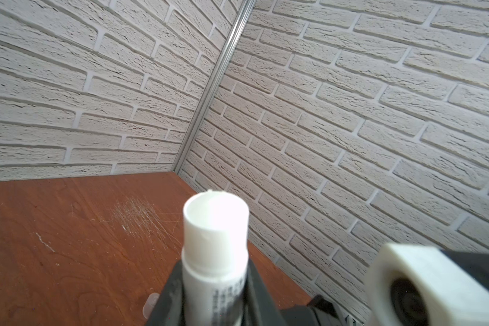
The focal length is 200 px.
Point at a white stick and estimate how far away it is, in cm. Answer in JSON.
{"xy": [215, 233], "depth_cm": 6.6}
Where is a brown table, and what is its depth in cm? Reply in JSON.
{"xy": [9, 246], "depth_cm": 32.4}
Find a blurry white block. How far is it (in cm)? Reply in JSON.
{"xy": [431, 287], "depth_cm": 6.7}
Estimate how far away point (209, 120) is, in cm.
82.8
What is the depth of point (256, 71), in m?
0.724
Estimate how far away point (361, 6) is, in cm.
56.1
